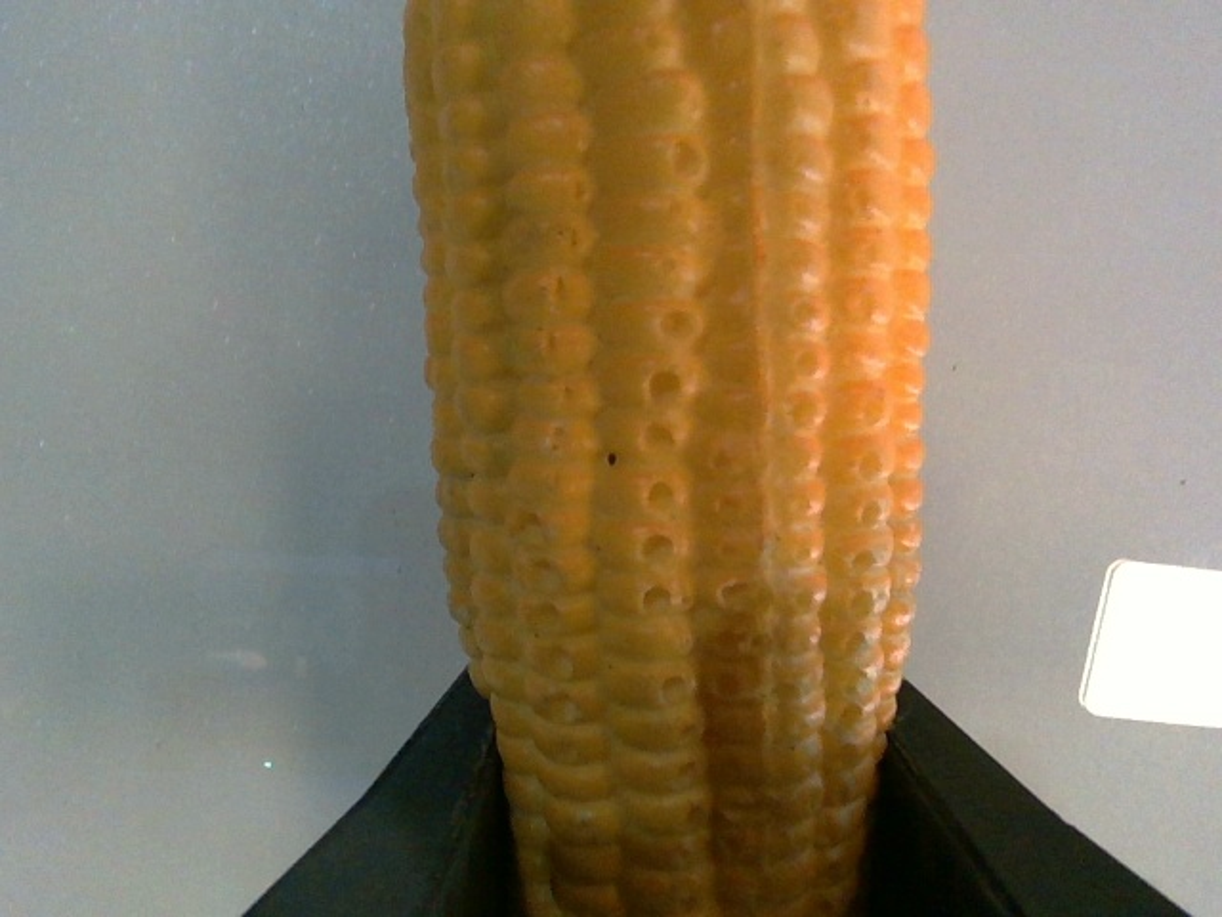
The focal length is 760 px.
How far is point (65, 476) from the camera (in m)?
0.108
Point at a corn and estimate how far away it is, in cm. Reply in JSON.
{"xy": [673, 195], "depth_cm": 5.7}
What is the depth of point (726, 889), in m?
0.066
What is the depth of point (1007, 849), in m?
0.061
